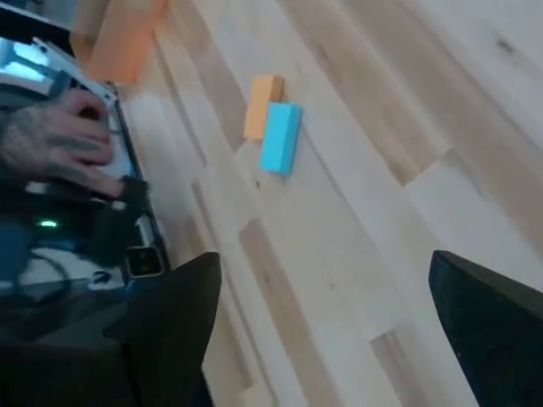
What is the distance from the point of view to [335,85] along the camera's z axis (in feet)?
1.00

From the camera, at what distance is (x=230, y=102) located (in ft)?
1.34

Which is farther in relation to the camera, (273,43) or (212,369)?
(212,369)

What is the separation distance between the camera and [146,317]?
0.07m

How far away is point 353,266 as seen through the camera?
0.933 feet

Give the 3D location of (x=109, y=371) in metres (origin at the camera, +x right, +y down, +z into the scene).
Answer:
(-0.024, 0.025, 0.054)

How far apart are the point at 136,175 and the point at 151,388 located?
547 mm

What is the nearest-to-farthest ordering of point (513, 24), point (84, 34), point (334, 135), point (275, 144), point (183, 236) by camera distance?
point (513, 24) < point (334, 135) < point (275, 144) < point (183, 236) < point (84, 34)

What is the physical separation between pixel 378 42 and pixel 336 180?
4.36 inches

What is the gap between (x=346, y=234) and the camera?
291 mm

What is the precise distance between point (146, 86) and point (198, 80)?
14.5cm

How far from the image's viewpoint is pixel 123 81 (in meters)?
0.59

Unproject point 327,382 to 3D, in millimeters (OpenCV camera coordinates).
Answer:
(47, 149, 299)

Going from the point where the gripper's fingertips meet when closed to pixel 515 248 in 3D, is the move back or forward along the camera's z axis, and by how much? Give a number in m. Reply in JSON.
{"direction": "forward", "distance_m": 0.096}

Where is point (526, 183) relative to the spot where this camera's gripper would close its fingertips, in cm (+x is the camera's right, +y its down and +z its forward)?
(13.0, -3.1, 9.3)

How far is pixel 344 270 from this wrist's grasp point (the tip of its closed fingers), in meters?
0.19

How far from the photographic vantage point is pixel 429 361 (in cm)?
23.9

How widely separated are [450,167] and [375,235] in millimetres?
73

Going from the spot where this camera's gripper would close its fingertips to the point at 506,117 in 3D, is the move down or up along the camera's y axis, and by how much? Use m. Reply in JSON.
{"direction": "up", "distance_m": 0.071}

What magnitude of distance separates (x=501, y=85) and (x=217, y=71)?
30.6 centimetres

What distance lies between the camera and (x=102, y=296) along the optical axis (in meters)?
0.45

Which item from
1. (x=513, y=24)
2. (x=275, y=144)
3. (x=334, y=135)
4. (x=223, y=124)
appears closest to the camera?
(x=513, y=24)

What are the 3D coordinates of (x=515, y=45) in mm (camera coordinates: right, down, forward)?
(145, -94, 208)

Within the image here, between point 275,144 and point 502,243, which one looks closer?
point 502,243

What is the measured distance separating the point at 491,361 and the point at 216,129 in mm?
385

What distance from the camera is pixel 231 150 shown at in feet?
1.32

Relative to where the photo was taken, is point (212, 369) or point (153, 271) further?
point (153, 271)
